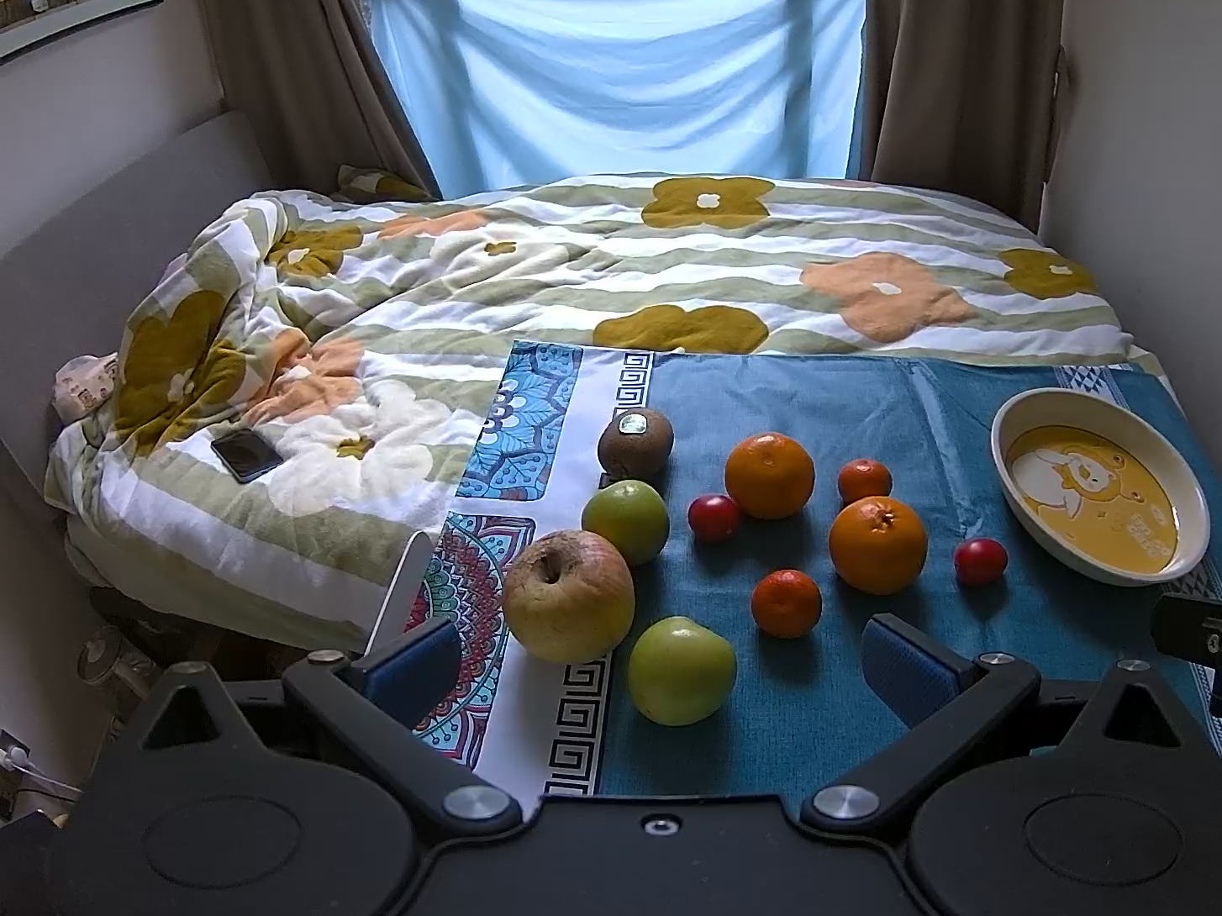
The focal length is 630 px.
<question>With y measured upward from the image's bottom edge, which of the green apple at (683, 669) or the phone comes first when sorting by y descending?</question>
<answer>The phone</answer>
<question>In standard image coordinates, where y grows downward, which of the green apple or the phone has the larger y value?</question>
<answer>The green apple</answer>
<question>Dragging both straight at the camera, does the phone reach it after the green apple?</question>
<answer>Yes</answer>
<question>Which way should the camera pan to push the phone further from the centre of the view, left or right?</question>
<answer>Right</answer>
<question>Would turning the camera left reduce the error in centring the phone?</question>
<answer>Yes</answer>
